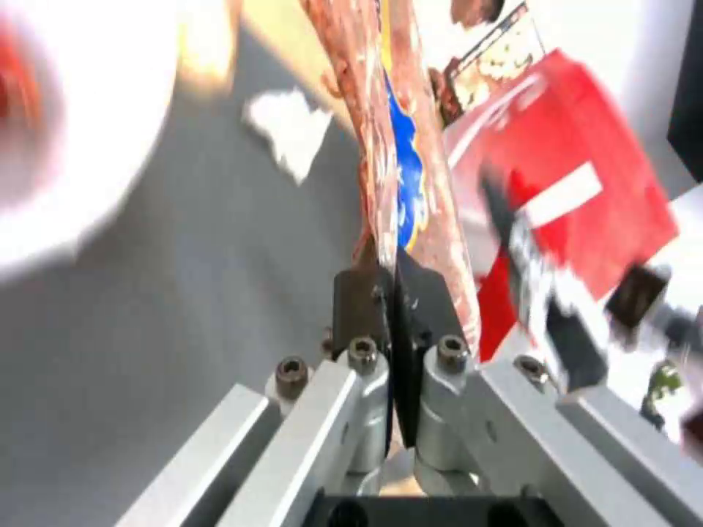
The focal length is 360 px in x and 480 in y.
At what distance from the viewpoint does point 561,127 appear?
34.2 cm

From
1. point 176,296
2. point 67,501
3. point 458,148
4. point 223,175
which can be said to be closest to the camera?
point 67,501

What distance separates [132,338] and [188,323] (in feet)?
0.112

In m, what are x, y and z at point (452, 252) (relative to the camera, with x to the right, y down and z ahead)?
(0.047, -0.004, 0.164)

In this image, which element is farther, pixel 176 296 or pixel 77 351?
pixel 176 296

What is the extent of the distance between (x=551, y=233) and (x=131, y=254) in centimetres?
35.6

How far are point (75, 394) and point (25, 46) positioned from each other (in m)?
0.115

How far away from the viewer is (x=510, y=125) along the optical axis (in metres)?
0.386

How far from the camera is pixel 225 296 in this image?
246 mm

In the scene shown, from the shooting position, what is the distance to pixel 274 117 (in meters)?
0.362

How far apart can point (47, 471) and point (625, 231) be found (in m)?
0.433

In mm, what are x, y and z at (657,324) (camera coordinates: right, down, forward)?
(197, 29, 226)

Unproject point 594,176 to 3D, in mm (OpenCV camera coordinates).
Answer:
(226, -62, 327)

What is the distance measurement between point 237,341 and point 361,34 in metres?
0.170

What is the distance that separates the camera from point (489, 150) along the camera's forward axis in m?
0.402

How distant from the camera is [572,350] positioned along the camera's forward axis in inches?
9.24

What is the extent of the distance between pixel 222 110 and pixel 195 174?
0.081 metres

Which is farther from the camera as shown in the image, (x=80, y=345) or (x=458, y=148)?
(x=458, y=148)

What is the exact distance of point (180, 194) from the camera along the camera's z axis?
0.247 m

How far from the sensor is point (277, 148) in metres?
0.360

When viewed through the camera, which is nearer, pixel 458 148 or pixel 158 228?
pixel 158 228

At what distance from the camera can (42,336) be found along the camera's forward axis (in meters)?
0.155

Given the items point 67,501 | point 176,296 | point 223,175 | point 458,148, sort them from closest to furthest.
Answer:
point 67,501 < point 176,296 < point 223,175 < point 458,148
